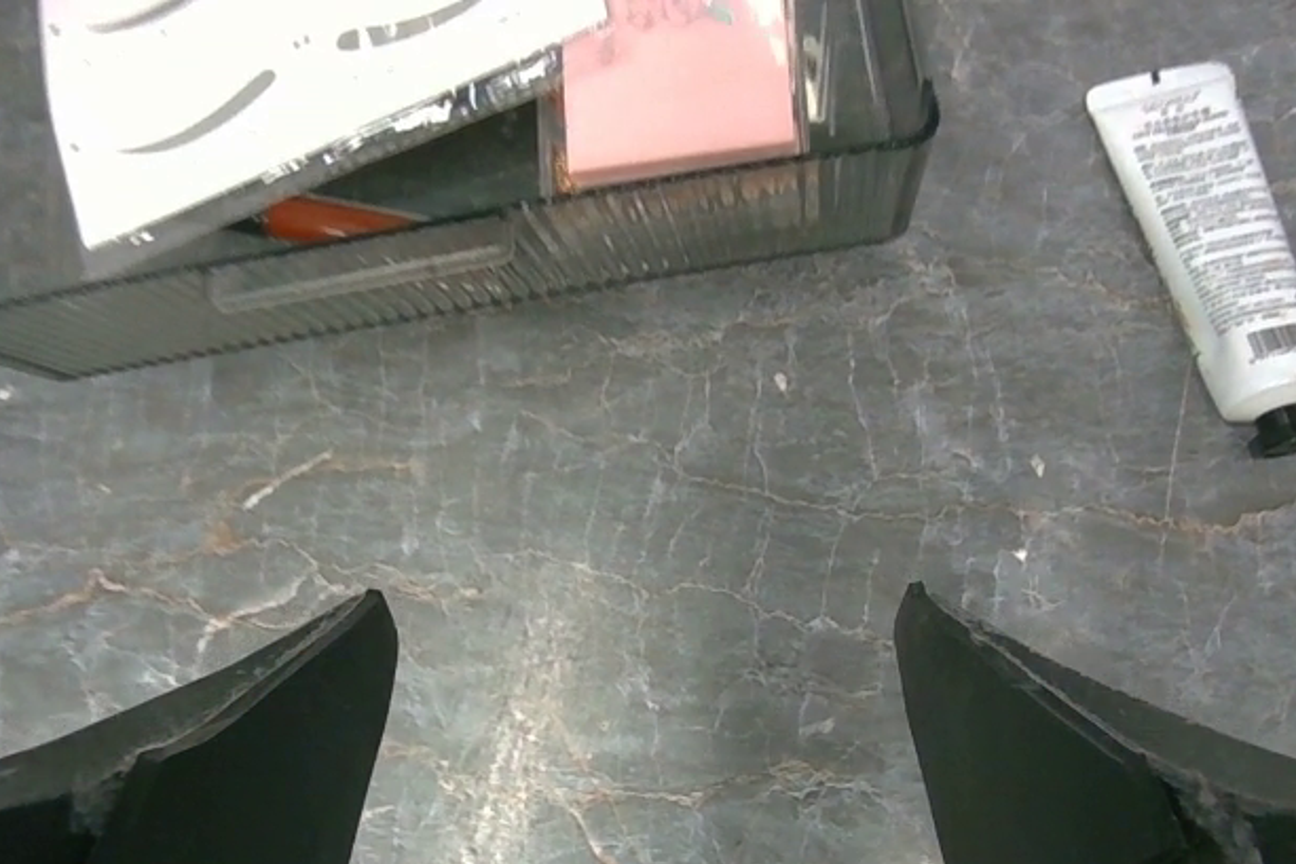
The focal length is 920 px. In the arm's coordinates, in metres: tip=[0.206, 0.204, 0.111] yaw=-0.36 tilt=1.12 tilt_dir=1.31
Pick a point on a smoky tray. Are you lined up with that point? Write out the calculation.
Smoky tray: at (396, 265)
Spot straight below the gripper: (724, 653)
Gap right in the image ≈ -0.056 m
Gap up in the image ≈ 0.076 m
Image right, in the arm's axes = (cos(yaw), sin(yaw)) = (cos(-0.36), sin(-0.36)) = (0.936, -0.352)
Image up, in the arm's axes = (-sin(yaw), cos(yaw)) = (0.352, 0.936)
Move = gap right × image right + gap up × image up = -0.056 × (0.936, -0.352) + 0.076 × (0.352, 0.936) = (-0.026, 0.091) m
Goal = tip + move = (0.206, 0.204) + (-0.026, 0.091) = (0.180, 0.295) m
Length of the move = √((-0.026)² + 0.091²) = 0.095 m
Lined up (within 0.02 m)? 0.095 ≥ 0.02, so no
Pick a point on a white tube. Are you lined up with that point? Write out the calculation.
White tube: at (1216, 222)
Spot straight below the gripper: (724, 653)
Gap right in the image ≈ 0.130 m
Gap up in the image ≈ 0.106 m
Image right, in the arm's axes = (cos(yaw), sin(yaw)) = (cos(-0.36), sin(-0.36)) = (0.936, -0.352)
Image up, in the arm's axes = (-sin(yaw), cos(yaw)) = (0.352, 0.936)
Move = gap right × image right + gap up × image up = 0.130 × (0.936, -0.352) + 0.106 × (0.352, 0.936) = (0.159, 0.053) m
Goal = tip + move = (0.206, 0.204) + (0.159, 0.053) = (0.365, 0.257) m
Length of the move = √(0.159² + 0.053²) = 0.168 m
Lined up (within 0.02 m)? 0.168 ≥ 0.02, so no
